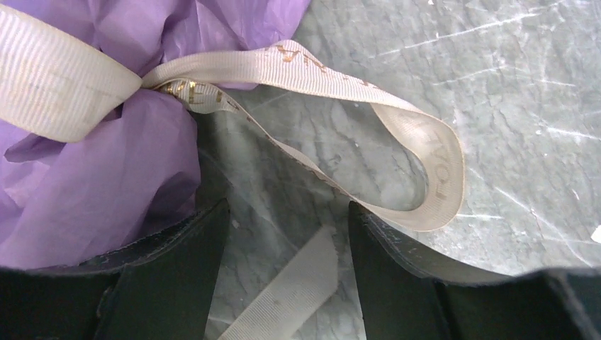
how far is the cream printed ribbon at [65, 84] away from the gripper tips
Give it in inches. Tell me briefly.
Approximately 3.8 inches.
Straight-line distance, gripper fingertips to the purple paper at [94, 191], in inches? Answer in a sentence.
It measures 3.1 inches.
